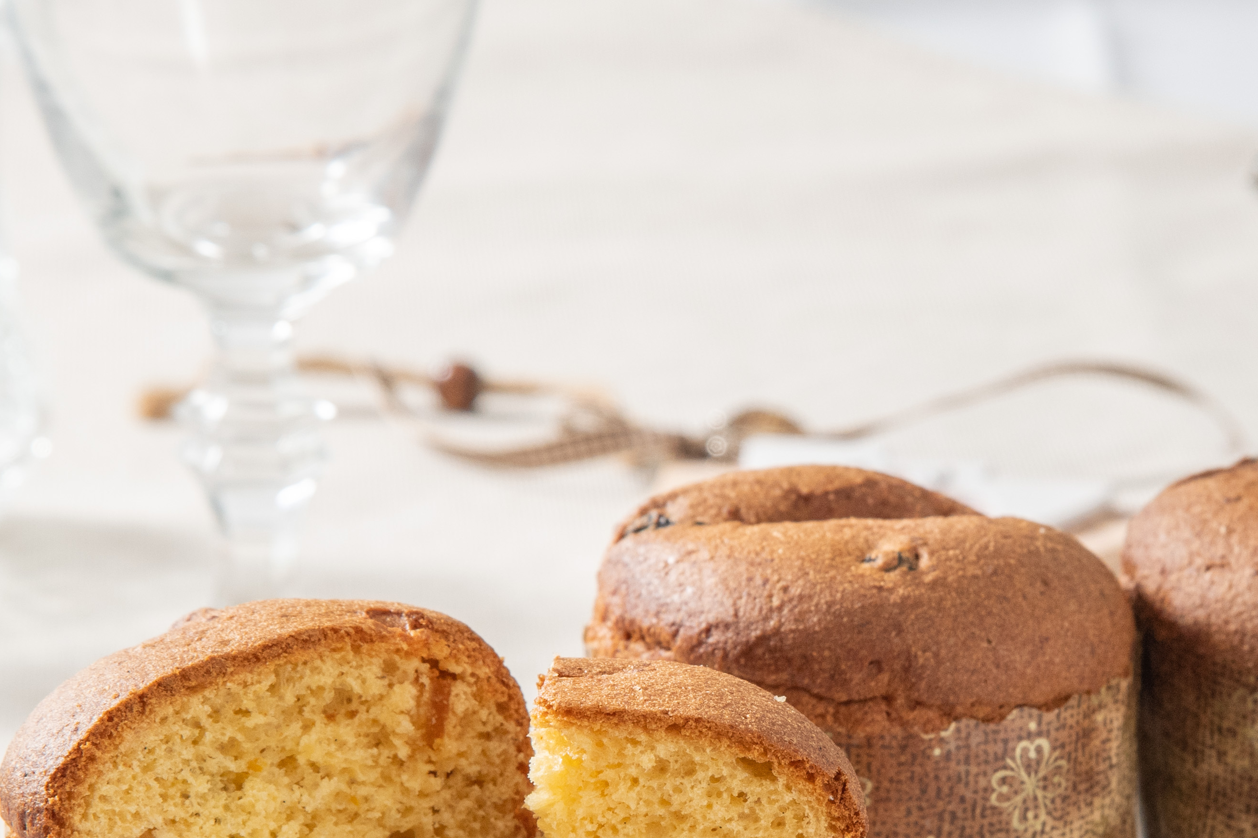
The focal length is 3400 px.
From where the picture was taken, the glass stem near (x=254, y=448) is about 58.3 cm away.
